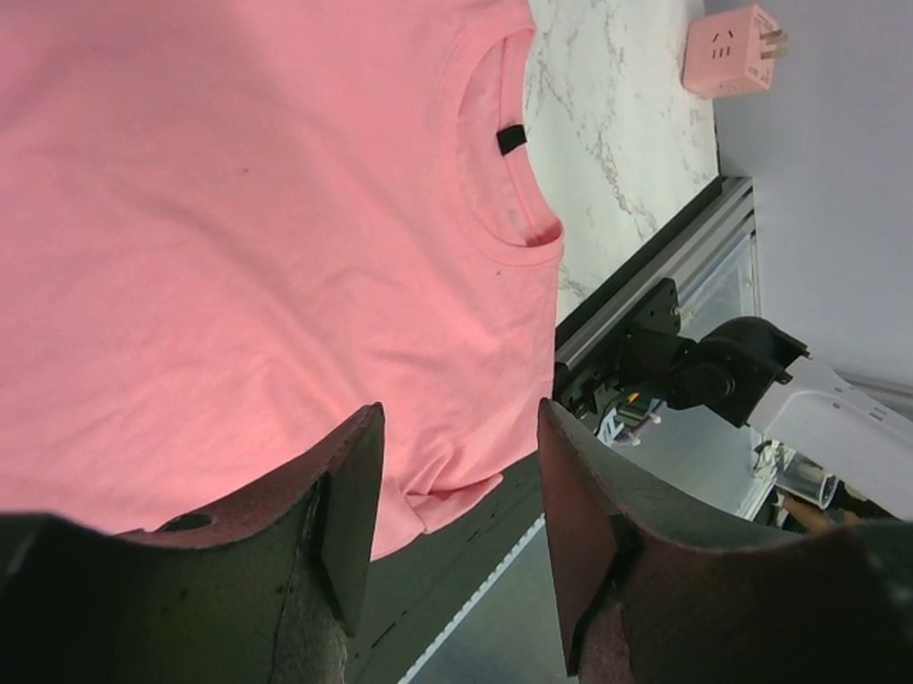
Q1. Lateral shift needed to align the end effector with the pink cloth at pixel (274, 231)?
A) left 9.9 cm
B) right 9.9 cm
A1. A

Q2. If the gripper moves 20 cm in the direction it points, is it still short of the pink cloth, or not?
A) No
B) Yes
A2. A

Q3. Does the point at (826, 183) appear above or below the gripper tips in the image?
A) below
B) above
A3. B

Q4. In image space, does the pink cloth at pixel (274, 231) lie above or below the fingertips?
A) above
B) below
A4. A

